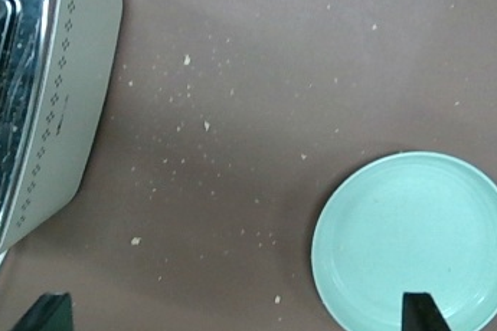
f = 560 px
After mirroring the image left-to-right, is the toaster on the left or right side?
right
Dragging the toaster to the right in the image: away from the centre or toward the centre?
toward the centre
